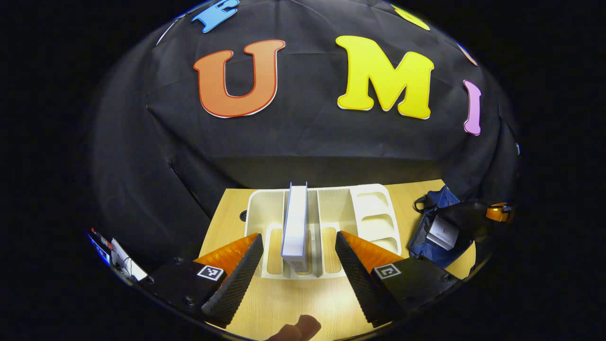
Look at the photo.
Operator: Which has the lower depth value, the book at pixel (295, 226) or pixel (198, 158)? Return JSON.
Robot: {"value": "book at pixel (295, 226)"}
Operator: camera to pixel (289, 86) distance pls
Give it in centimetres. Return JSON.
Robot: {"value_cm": 31.3}
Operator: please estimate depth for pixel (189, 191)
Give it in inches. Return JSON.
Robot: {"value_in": 22.4}
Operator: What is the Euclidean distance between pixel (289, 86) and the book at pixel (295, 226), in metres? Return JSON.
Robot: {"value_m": 0.348}
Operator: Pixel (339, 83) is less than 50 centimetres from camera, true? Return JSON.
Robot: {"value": true}
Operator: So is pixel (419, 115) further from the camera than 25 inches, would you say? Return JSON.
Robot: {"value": false}
